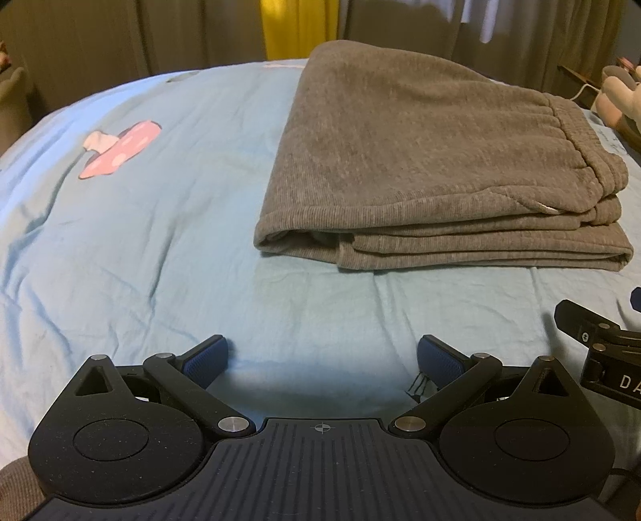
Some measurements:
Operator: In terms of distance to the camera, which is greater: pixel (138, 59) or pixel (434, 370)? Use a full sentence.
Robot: Of pixel (138, 59) and pixel (434, 370), the one farther from the camera is pixel (138, 59).
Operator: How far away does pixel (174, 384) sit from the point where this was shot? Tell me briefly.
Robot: The picture puts pixel (174, 384) at a depth of 7.5 cm.
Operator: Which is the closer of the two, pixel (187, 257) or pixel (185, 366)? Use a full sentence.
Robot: In the depth comparison of pixel (187, 257) and pixel (185, 366), the closer one is pixel (185, 366).
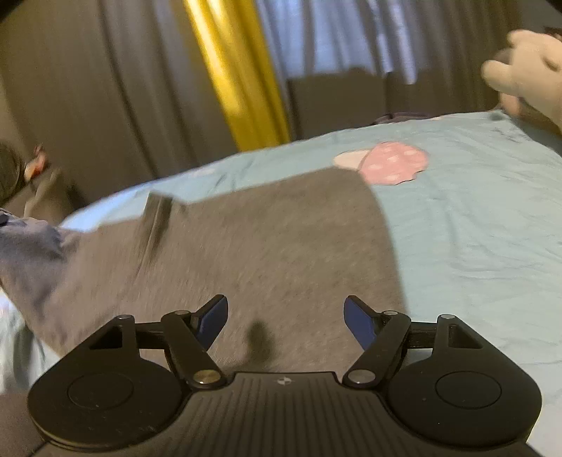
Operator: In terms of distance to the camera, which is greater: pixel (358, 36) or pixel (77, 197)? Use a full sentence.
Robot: Of pixel (358, 36) and pixel (77, 197), the one farther from the camera is pixel (77, 197).
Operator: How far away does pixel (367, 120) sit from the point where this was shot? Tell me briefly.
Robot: The picture puts pixel (367, 120) at a depth of 110.5 cm.
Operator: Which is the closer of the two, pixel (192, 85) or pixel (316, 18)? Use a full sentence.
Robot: In the depth comparison of pixel (192, 85) and pixel (316, 18), the closer one is pixel (316, 18).
